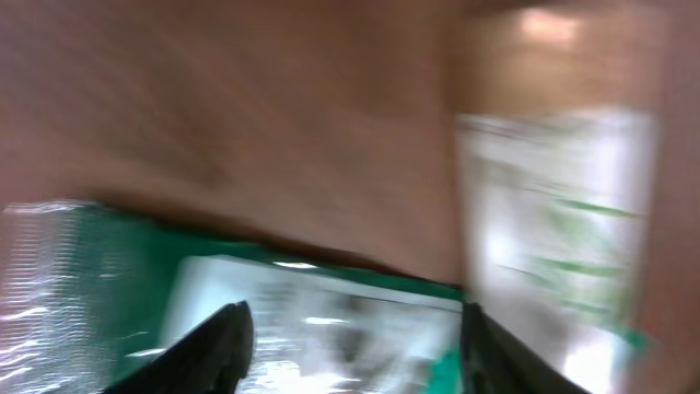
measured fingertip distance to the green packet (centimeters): 8
